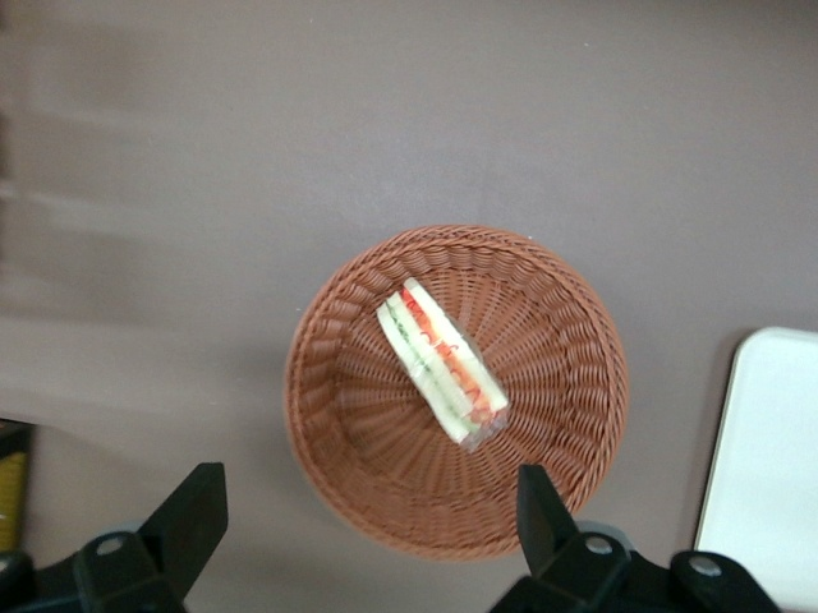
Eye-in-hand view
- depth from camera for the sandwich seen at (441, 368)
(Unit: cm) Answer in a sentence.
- The sandwich seen at (441, 368) is at a depth of 37.1 cm.
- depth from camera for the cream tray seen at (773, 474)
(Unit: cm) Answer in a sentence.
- The cream tray seen at (773, 474) is at a depth of 47.8 cm.
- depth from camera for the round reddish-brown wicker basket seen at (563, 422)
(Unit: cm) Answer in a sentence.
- The round reddish-brown wicker basket seen at (563, 422) is at a depth of 46.1 cm.
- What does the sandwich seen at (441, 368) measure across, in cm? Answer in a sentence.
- The breadth of the sandwich seen at (441, 368) is about 5.1 cm.
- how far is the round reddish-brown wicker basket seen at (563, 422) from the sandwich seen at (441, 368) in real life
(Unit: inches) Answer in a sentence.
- Between the sandwich seen at (441, 368) and the round reddish-brown wicker basket seen at (563, 422), the distance is 6.3 in.
